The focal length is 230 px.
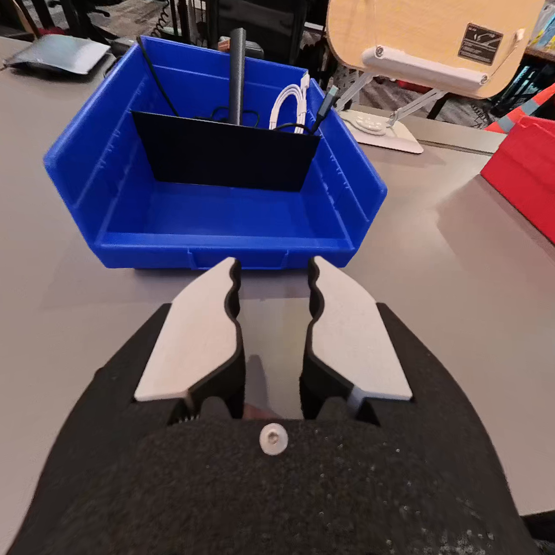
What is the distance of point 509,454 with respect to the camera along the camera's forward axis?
0.177m

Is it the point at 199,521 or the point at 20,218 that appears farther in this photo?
the point at 20,218

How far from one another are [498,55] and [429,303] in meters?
0.454

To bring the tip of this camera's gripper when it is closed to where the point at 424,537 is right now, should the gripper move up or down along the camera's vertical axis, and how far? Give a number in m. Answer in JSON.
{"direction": "down", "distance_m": 0.052}

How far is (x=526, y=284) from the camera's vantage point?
0.988 ft

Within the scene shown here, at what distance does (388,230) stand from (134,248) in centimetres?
29.6

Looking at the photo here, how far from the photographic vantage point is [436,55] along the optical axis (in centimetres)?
36.3

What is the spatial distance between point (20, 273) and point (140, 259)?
4.27 inches

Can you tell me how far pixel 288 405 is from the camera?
0.559ft

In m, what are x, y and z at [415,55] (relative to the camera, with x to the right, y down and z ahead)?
(0.213, -0.342, 0.359)

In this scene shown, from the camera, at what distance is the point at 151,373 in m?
0.066

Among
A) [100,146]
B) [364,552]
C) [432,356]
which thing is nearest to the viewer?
[364,552]

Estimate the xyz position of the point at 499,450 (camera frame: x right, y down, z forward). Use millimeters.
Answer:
(170, 132, 178)

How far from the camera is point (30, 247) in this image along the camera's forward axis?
8.11 inches

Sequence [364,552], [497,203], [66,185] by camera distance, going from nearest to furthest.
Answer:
[364,552] → [66,185] → [497,203]

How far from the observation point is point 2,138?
0.282 metres

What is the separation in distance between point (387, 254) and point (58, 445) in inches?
12.03

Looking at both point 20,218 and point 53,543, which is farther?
point 20,218

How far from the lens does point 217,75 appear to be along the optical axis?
31.4 cm

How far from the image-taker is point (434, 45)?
359 mm

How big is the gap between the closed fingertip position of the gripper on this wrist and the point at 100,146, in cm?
15.8

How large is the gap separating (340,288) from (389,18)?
0.464m

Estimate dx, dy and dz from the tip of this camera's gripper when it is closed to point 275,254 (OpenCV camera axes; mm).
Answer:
(-1, -9, 50)

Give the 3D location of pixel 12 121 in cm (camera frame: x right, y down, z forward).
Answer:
(-34.8, -20.4, 30.6)

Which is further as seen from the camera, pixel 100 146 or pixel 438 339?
pixel 438 339

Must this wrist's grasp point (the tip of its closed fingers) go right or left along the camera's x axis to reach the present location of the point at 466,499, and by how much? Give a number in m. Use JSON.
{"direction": "right", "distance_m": 0.035}

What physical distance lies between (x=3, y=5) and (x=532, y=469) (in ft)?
4.827
